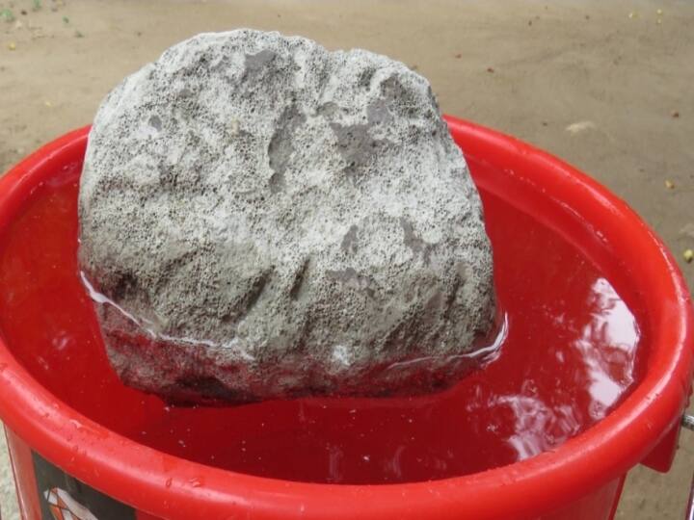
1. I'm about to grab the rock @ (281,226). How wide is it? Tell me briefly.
Edge to edge, the rock @ (281,226) spans 25.0 cm.
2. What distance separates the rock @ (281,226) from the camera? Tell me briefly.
The estimated depth of the rock @ (281,226) from the camera is 76.9 cm.
